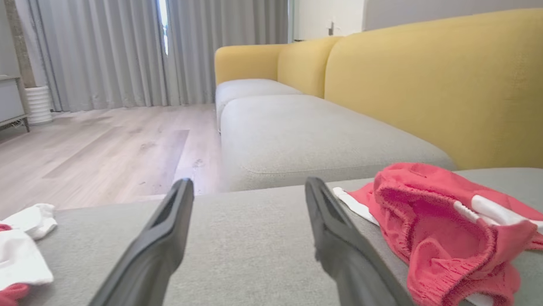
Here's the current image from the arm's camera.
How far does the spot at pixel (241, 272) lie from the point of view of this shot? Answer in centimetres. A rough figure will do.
27

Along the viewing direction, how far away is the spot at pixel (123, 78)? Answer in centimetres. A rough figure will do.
343

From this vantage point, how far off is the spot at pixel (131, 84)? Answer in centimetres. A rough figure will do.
347

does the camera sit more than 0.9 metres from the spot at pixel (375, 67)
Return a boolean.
true

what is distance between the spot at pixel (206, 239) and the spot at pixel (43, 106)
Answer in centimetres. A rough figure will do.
327

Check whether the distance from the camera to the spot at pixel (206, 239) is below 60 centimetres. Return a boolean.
true

